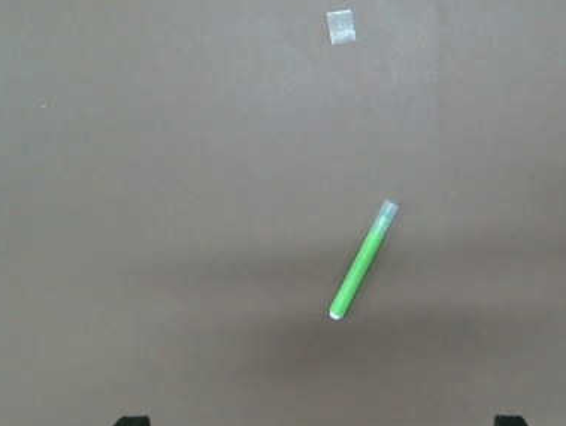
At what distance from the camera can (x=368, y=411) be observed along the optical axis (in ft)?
1.988

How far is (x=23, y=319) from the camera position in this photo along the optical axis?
0.641 m

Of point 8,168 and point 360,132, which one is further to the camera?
point 8,168

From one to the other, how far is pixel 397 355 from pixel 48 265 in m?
0.371

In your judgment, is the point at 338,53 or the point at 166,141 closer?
the point at 338,53

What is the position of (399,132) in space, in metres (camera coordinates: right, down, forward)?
(0.114, -0.079, 0.558)

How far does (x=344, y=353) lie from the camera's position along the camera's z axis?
60.0 centimetres

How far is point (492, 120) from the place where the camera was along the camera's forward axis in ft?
1.782

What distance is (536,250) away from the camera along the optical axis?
0.556 metres

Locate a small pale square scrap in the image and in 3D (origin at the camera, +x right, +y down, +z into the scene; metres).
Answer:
[342, 27], at (0.058, -0.177, 0.550)

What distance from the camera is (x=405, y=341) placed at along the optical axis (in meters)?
0.589

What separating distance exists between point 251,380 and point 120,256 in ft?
0.611

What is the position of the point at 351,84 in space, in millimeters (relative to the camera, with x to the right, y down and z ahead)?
(67, -124, 557)

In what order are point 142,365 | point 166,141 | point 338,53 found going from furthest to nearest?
point 142,365
point 166,141
point 338,53

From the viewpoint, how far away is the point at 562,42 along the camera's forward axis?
20.58 inches

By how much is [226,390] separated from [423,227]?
26.9cm

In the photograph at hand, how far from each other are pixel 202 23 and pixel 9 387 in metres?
0.433

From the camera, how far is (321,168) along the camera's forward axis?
57.4 centimetres
